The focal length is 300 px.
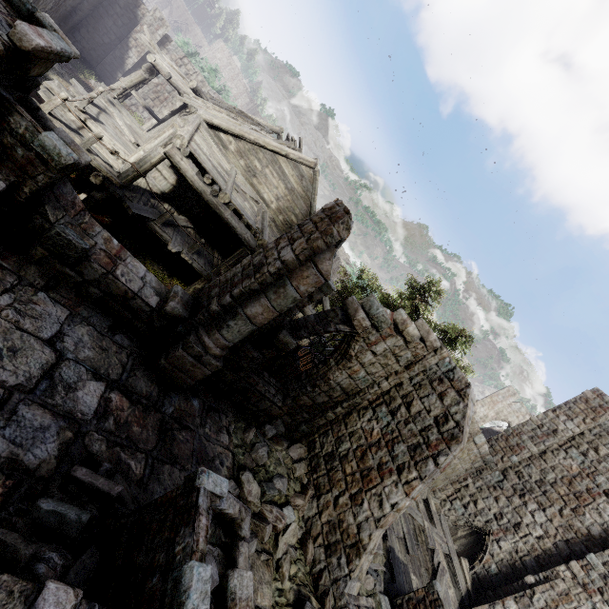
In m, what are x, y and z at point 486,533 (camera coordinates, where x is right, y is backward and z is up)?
(8.12, -13.57, -10.20)

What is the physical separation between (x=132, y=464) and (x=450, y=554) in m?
14.6

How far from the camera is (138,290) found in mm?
6453

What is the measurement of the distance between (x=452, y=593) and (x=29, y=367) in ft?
52.4

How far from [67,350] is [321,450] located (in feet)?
23.4

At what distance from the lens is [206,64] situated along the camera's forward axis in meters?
36.3

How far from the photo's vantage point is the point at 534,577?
11.7 metres

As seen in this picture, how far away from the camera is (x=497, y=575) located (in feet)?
41.1

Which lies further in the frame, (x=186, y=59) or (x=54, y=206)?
(x=186, y=59)

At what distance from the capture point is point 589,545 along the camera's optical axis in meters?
11.8

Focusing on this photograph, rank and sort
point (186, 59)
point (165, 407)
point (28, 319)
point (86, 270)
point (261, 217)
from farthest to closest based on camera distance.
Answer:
point (186, 59), point (261, 217), point (165, 407), point (86, 270), point (28, 319)

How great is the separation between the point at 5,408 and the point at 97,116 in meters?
11.8

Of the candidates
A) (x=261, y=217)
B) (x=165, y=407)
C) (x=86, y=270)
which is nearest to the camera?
(x=86, y=270)

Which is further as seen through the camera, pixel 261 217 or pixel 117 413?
pixel 261 217

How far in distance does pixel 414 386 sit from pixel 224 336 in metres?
5.85

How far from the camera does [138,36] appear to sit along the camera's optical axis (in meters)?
13.5

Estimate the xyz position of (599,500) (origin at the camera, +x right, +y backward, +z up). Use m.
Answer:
(12.02, -12.38, -7.95)

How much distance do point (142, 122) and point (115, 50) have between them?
465cm

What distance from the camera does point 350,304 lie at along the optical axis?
8.28 meters

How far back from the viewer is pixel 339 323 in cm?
826

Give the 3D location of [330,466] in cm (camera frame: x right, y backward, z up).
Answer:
(76, -880, -469)

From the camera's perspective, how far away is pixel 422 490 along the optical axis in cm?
771

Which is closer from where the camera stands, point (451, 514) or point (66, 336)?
point (66, 336)
